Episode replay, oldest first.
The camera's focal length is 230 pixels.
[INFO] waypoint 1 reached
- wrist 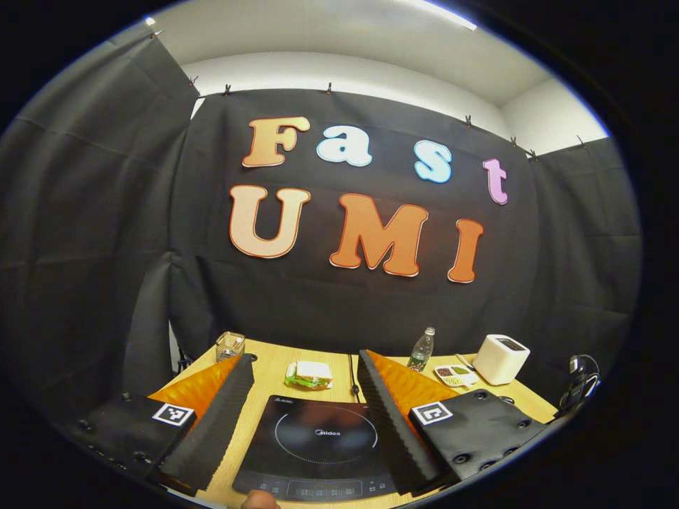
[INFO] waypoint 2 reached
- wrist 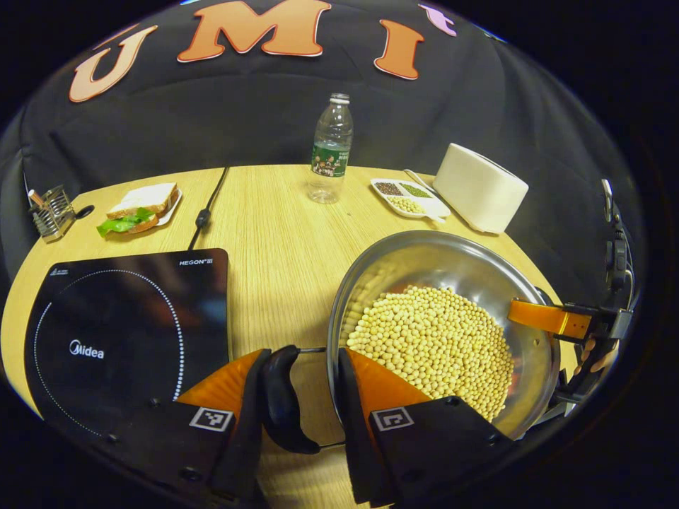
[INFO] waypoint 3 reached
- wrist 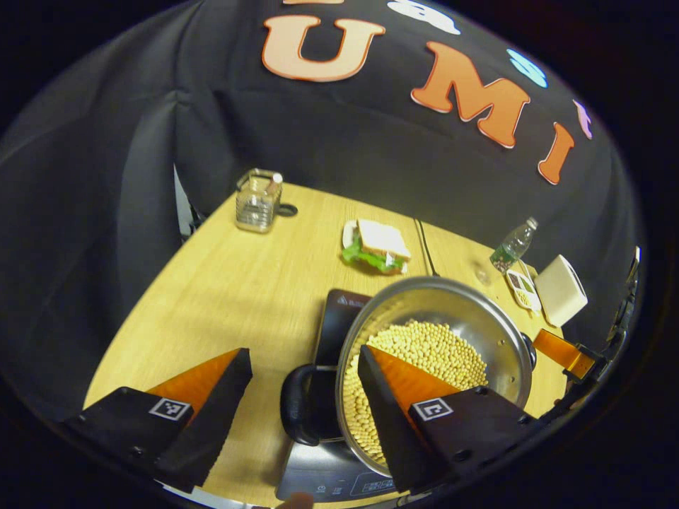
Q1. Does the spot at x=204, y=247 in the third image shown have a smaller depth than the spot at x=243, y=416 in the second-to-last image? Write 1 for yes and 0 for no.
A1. 0

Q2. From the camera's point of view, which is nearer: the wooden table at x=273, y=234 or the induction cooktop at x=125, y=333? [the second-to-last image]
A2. induction cooktop

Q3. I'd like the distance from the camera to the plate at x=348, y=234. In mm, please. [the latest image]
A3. 402

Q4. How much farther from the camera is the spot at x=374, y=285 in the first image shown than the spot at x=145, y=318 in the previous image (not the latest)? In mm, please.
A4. 655

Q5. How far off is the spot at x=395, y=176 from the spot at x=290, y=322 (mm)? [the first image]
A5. 706

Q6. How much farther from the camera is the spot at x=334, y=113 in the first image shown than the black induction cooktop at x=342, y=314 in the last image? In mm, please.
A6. 494

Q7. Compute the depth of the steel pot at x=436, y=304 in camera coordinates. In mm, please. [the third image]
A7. 238

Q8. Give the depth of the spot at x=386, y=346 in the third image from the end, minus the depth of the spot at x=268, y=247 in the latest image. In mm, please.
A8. 481

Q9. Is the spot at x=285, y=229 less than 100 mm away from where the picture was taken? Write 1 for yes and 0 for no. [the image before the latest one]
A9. 0

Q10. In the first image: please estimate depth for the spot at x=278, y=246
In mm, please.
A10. 739

